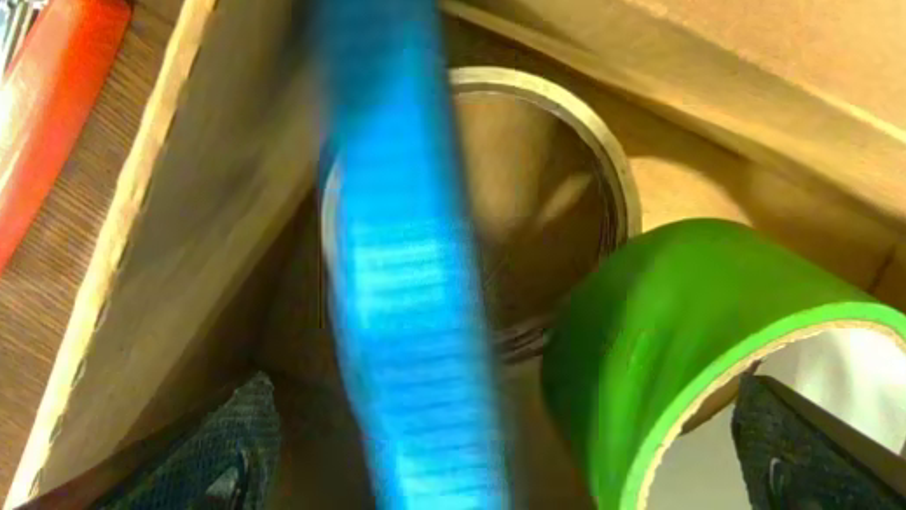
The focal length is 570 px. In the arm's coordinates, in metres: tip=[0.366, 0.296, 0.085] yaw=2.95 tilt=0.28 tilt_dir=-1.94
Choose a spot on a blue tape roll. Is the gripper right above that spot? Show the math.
Blue tape roll: at (402, 231)
Where the gripper would land: (496, 259)
Gap right in the image: about -0.018 m
Gap up in the image: about 0.027 m
Image right, in the arm's axes = (cos(yaw), sin(yaw)) = (cos(2.95), sin(2.95)) = (-0.982, 0.190)
Image up, in the arm's axes = (-sin(yaw), cos(yaw)) = (-0.190, -0.982)
Move = gap right * image right + gap up * image up = -0.018 * (-0.982, 0.190) + 0.027 * (-0.190, -0.982) = (0.013, -0.030) m
Target = tip + move = (0.366, 0.296) + (0.013, -0.030) = (0.379, 0.266) m
Distance to move = sqrt(0.013^2 + (-0.030)^2) = 0.033 m
Lined up (within 0.02 m)? 0.033 >= 0.02, so no
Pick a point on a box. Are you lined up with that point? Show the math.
Box: at (184, 231)
Where the gripper would land: (496, 259)
Gap right in the image: about -0.056 m
Gap up in the image: about 0.028 m
Image right, in the arm's axes = (cos(yaw), sin(yaw)) = (cos(2.95), sin(2.95)) = (-0.982, 0.190)
Image up, in the arm's axes = (-sin(yaw), cos(yaw)) = (-0.190, -0.982)
Move = gap right * image right + gap up * image up = -0.056 * (-0.982, 0.190) + 0.028 * (-0.190, -0.982) = (0.050, -0.038) m
Target = tip + move = (0.366, 0.296) + (0.050, -0.038) = (0.416, 0.258) m
Distance to move = sqrt(0.050^2 + (-0.038)^2) = 0.063 m
Lined up (within 0.02 m)? 0.063 >= 0.02, so no
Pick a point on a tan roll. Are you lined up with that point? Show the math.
Tan roll: at (542, 196)
Where the gripper would land: (496, 259)
Gap right in the image: about 0.014 m
Gap up in the image: about 0.020 m
Image right, in the arm's axes = (cos(yaw), sin(yaw)) = (cos(2.95), sin(2.95)) = (-0.982, 0.190)
Image up, in the arm's axes = (-sin(yaw), cos(yaw)) = (-0.190, -0.982)
Move = gap right * image right + gap up * image up = 0.014 * (-0.982, 0.190) + 0.020 * (-0.190, -0.982) = (-0.018, -0.017) m
Target = tip + move = (0.366, 0.296) + (-0.018, -0.017) = (0.348, 0.279) m
Distance to move = sqrt((-0.018)^2 + (-0.017)^2) = 0.025 m
Lined up (within 0.02 m)? 0.025 >= 0.02, so no
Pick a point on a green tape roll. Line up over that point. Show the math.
Green tape roll: at (707, 336)
Where the gripper would land: (496, 259)
Gap right in the image: about 0.044 m
Gap up in the image: about 0.000 m
Image right, in the arm's axes = (cos(yaw), sin(yaw)) = (cos(2.95), sin(2.95)) = (-0.982, 0.190)
Image up, in the arm's axes = (-sin(yaw), cos(yaw)) = (-0.190, -0.982)
Move = gap right * image right + gap up * image up = 0.044 * (-0.982, 0.190) + 0.000 * (-0.190, -0.982) = (-0.043, 0.008) m
Target = tip + move = (0.366, 0.296) + (-0.043, 0.008) = (0.323, 0.304) m
Distance to move = sqrt((-0.043)^2 + 0.008^2) = 0.044 m
Already lined up (within 0.02 m)? 0.044 >= 0.02, so no
